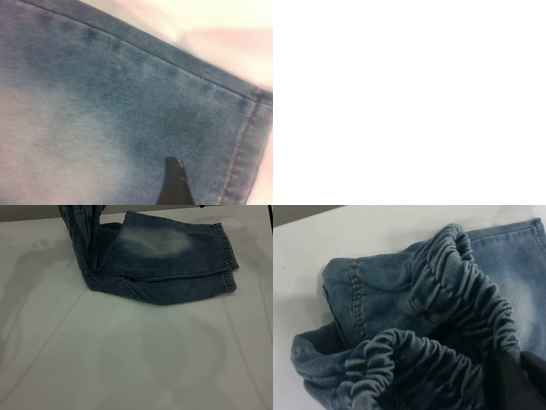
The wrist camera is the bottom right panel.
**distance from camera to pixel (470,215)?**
35.6 centimetres

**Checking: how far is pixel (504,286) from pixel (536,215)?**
15.8 centimetres

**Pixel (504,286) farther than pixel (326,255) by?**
7.0 centimetres

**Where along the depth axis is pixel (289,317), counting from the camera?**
24.7 centimetres

